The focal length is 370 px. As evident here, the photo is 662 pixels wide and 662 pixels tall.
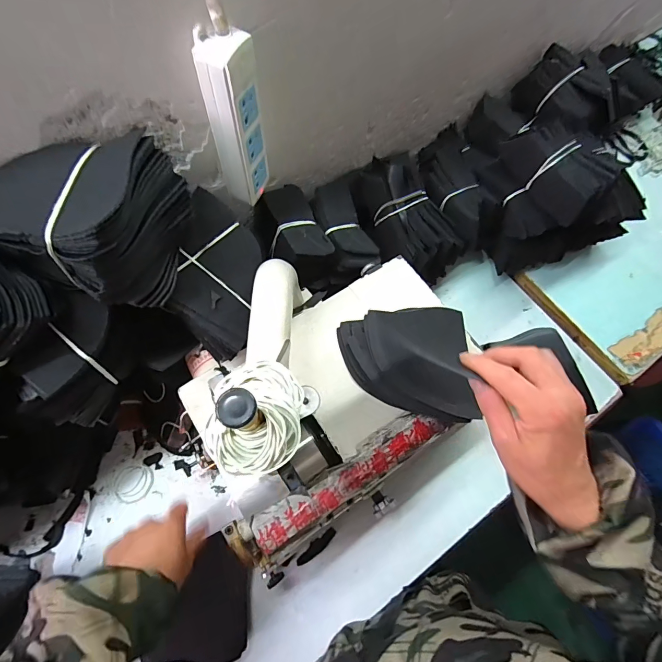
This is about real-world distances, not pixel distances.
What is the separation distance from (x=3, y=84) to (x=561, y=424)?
1.589 ft

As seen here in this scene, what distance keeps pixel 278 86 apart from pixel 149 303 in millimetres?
297

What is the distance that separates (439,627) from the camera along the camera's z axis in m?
0.29

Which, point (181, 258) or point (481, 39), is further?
point (481, 39)

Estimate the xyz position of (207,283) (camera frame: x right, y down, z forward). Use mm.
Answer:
(-133, -51, 398)

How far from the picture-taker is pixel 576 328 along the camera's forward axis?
2.023ft

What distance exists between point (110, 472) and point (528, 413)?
0.55 metres

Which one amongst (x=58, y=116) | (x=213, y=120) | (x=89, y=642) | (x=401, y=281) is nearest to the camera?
(x=89, y=642)

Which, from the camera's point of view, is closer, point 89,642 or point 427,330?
point 89,642

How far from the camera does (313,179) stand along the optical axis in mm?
586

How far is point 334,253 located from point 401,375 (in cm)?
19.2

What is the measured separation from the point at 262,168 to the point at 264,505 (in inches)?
15.06

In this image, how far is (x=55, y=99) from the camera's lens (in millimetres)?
306

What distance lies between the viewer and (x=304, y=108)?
47.1 centimetres

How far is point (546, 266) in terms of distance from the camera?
65.6 cm

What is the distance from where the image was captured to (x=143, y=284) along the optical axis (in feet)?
1.16

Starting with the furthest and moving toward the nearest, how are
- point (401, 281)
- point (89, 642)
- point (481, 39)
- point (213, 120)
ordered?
point (481, 39)
point (401, 281)
point (213, 120)
point (89, 642)

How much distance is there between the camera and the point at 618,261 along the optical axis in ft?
2.15

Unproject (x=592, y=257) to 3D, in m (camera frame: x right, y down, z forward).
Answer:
(0.466, -0.131, 0.659)

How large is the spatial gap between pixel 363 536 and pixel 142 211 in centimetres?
47.5

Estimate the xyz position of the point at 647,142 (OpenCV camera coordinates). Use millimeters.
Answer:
(644, -384, 752)

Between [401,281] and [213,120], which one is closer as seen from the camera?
[213,120]

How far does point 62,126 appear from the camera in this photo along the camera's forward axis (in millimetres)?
324
